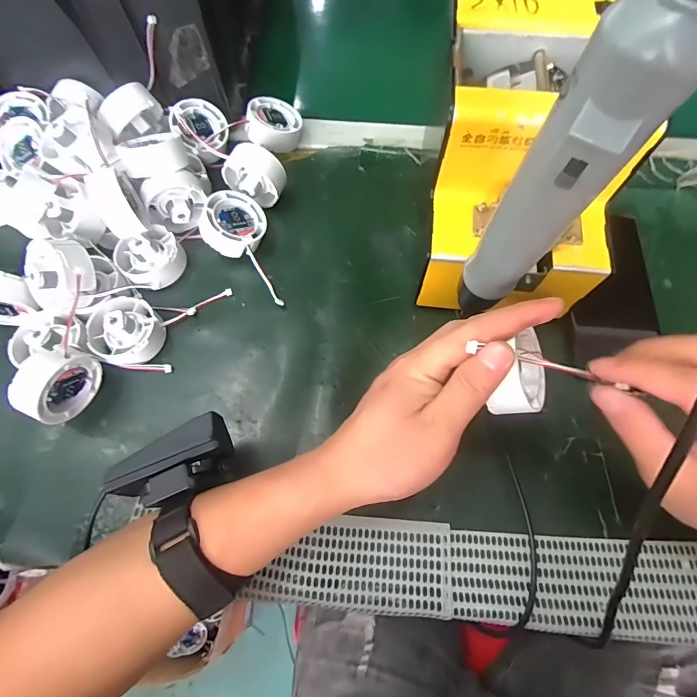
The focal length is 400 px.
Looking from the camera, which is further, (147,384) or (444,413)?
(147,384)

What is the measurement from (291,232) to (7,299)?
236 mm

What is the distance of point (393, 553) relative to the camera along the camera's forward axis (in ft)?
0.913

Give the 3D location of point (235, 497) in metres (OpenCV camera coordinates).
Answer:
(-0.064, 0.084, 0.227)

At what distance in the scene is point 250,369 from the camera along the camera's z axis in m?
0.333

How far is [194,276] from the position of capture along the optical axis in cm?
37.0

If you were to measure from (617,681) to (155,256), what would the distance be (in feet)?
1.857

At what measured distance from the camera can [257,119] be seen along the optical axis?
15.09 inches

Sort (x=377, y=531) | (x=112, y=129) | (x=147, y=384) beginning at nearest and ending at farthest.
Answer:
(x=377, y=531), (x=147, y=384), (x=112, y=129)

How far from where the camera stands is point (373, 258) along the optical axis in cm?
36.3

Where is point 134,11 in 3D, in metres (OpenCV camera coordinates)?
(-0.177, -0.278, 0.327)

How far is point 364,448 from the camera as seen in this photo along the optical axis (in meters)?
0.212

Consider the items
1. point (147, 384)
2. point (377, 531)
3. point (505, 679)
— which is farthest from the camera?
point (505, 679)

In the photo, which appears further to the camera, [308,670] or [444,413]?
[308,670]

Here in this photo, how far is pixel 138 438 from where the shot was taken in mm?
317

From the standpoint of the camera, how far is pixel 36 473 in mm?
322

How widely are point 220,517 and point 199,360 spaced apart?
15.4 centimetres

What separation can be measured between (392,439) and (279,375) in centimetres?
14.6

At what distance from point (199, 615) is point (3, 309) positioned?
290 millimetres

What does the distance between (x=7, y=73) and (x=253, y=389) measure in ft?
1.302

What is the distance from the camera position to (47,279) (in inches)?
11.84

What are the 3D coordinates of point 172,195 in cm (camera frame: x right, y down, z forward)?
(-15.6, -13.6, 35.4)

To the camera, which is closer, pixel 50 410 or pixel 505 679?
pixel 50 410
